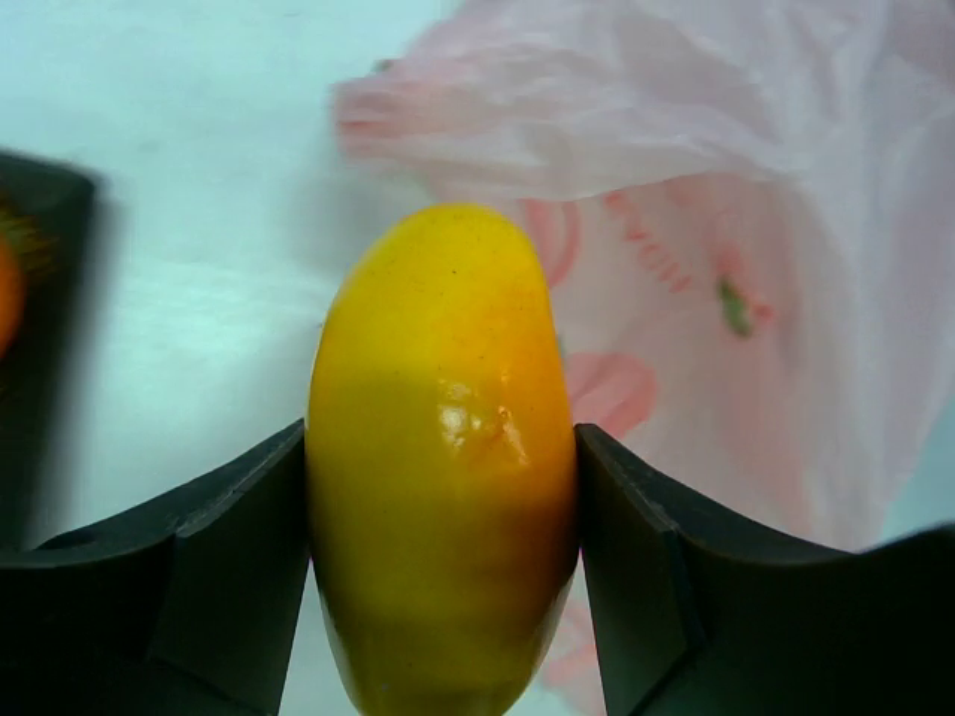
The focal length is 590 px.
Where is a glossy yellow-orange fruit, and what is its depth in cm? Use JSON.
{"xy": [440, 464], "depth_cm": 10.4}
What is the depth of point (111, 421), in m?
0.236
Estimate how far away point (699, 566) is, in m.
0.065
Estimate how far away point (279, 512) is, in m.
0.106
